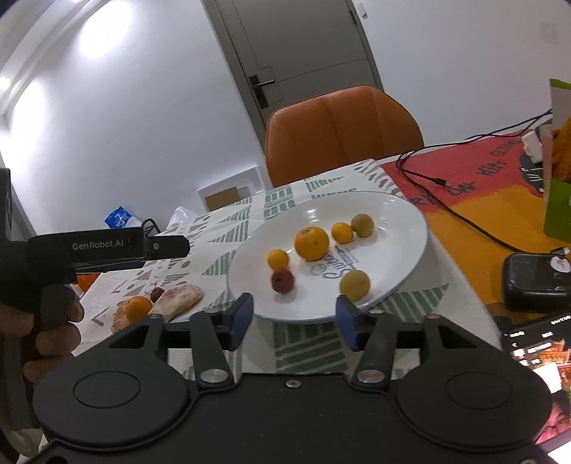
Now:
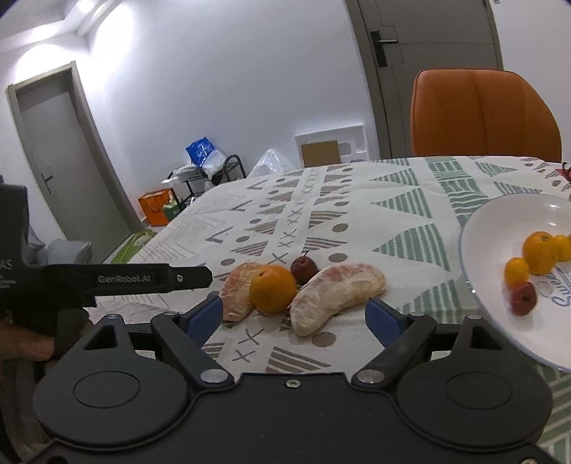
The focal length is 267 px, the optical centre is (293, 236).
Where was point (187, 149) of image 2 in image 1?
[106, 220]
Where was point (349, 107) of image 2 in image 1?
[241, 153]
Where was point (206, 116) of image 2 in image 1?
[118, 186]
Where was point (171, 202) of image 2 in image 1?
hidden
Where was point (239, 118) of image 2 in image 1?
[147, 183]
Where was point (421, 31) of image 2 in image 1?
[295, 65]
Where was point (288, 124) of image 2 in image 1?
[190, 180]
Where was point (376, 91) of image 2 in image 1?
[262, 132]
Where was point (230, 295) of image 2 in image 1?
[118, 320]
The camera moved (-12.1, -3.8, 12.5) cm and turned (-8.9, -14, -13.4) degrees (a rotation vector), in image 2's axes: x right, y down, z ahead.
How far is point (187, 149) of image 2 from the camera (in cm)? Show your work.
Match in image 1: (106, 220)
Lens distortion: too large to triangulate
Depth by eye: about 170.8 cm
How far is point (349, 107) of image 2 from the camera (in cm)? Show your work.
Match in image 1: (241, 153)
Lens distortion: too large to triangulate
Depth by eye: about 146.8 cm
